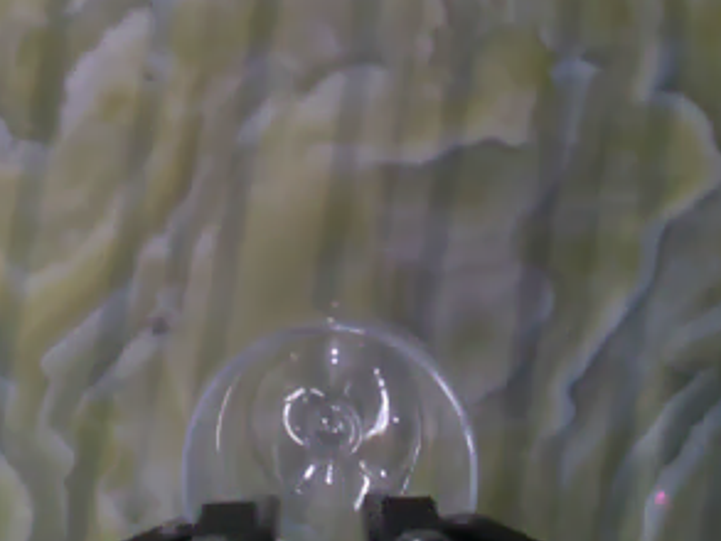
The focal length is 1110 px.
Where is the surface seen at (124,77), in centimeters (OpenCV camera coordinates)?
(-9.2, -7.5, 42.9)

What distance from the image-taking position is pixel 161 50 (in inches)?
16.90

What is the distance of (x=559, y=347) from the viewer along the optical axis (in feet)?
1.41

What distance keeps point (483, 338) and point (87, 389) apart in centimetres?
15.3

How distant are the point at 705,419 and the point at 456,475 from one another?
97 mm

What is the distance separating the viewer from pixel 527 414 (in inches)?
16.95

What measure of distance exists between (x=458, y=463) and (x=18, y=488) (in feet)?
0.55

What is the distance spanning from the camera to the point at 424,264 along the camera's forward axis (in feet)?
1.41

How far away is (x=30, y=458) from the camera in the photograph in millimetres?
425

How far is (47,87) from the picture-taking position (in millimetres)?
428

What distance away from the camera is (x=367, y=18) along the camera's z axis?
0.43 meters

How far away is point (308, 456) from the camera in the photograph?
1.403 ft

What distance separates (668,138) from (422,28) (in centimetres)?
10.5

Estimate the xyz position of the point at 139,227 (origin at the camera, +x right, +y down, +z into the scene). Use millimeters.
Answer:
(-86, -17, 428)

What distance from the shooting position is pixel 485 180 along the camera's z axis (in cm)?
43.2

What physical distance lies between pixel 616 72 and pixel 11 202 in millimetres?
241

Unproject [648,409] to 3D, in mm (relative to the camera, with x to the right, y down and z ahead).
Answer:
(110, 53, 431)

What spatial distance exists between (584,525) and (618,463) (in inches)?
1.05
